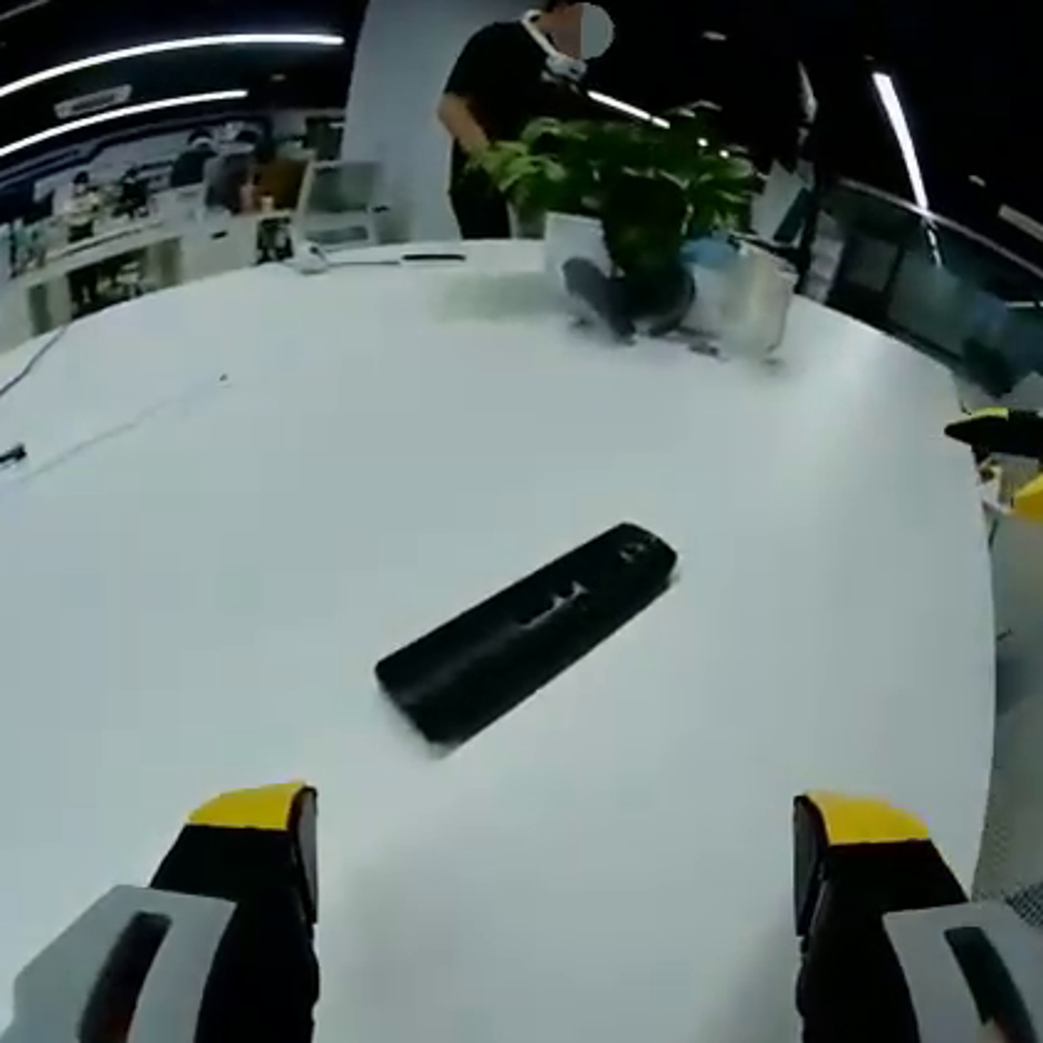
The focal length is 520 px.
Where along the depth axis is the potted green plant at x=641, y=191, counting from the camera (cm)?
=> Somewhere near 53.4 cm.
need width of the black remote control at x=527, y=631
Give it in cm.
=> Just about 4.4 cm.
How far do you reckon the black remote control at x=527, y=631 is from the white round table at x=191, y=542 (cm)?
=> I get 18.5 cm.
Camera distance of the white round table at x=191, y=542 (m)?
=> Approximately 0.224 m.
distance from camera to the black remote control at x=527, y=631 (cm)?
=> Roughly 20.8 cm from the viewpoint.
